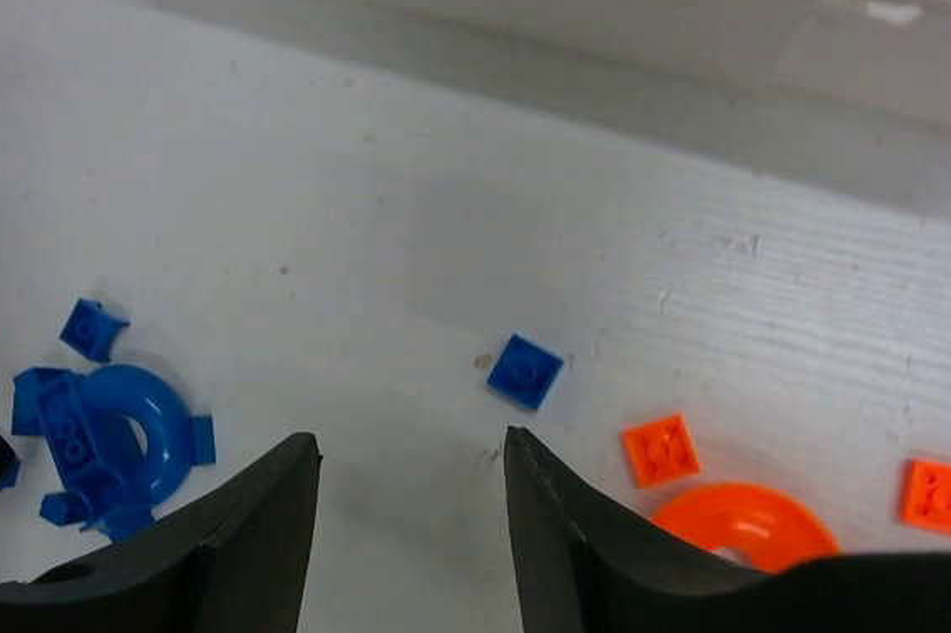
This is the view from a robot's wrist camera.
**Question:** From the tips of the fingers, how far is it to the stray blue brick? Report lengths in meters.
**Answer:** around 0.049 m

